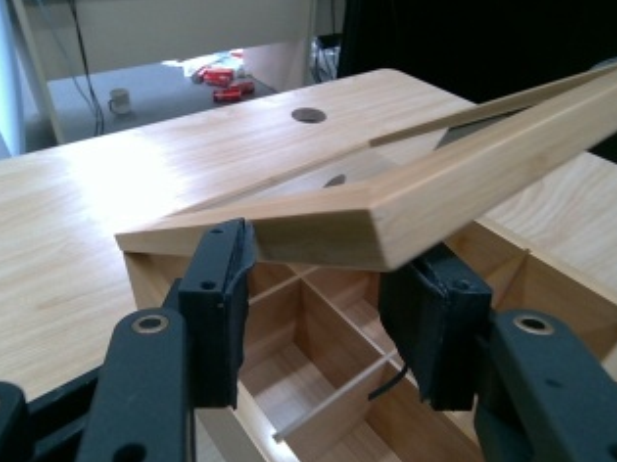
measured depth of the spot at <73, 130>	1.820m.
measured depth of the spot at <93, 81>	2.273m.
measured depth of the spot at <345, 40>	1.640m.
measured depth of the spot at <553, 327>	0.069m.
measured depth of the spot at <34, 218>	0.385m.
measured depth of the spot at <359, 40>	1.615m.
